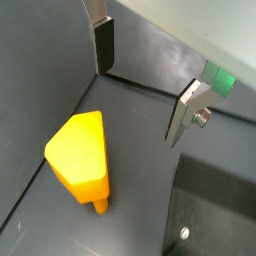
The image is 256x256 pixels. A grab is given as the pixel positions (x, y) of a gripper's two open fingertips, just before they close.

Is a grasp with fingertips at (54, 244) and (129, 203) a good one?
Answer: No

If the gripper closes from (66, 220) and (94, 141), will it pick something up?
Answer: No

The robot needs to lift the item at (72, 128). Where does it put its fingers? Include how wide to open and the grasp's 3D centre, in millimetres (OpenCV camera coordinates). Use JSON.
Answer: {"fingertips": [[46, 187], [117, 142]], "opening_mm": 87, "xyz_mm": [-47, 30, 183]}

